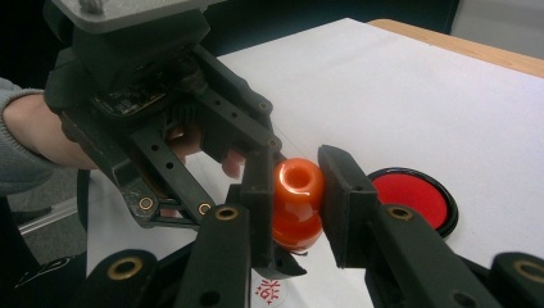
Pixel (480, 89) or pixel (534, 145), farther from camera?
pixel (480, 89)
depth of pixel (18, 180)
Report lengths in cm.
19.2 cm
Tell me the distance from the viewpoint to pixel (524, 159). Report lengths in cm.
23.6 cm
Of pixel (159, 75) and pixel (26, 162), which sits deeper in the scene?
pixel (26, 162)
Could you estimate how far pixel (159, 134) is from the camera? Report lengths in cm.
12.5 cm
